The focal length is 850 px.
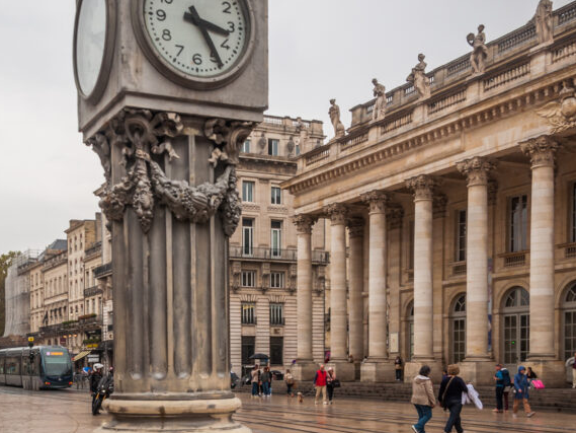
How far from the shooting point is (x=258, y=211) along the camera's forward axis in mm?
68693

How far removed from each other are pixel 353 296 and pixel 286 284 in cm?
2160

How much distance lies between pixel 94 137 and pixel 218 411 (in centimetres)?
237

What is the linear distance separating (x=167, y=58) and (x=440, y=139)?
3344 centimetres

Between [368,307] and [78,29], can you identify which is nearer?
[78,29]

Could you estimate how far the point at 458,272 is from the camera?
4262cm

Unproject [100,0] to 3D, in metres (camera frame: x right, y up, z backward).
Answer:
(-1.42, 1.64, -6.39)

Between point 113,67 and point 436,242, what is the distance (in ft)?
128

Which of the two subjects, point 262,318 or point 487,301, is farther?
point 262,318

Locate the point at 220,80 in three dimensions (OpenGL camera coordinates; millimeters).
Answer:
(-495, 986, -6169)

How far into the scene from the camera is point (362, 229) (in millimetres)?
49864

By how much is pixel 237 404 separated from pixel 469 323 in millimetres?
30581

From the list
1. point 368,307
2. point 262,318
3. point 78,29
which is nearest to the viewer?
point 78,29

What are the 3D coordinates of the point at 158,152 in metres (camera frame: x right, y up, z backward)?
(-0.92, 0.45, -5.98)

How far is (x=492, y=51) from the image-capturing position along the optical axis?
1571 inches

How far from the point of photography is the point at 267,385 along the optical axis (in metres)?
39.5

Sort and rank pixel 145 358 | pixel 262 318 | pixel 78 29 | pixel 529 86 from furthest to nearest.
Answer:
pixel 262 318 → pixel 529 86 → pixel 78 29 → pixel 145 358

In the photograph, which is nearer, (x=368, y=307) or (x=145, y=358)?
(x=145, y=358)

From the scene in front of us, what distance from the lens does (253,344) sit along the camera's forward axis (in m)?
67.3

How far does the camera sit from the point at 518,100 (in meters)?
33.8

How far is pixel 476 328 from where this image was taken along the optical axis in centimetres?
3521

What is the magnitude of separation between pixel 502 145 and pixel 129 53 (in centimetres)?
3068

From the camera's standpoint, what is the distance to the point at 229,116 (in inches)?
246
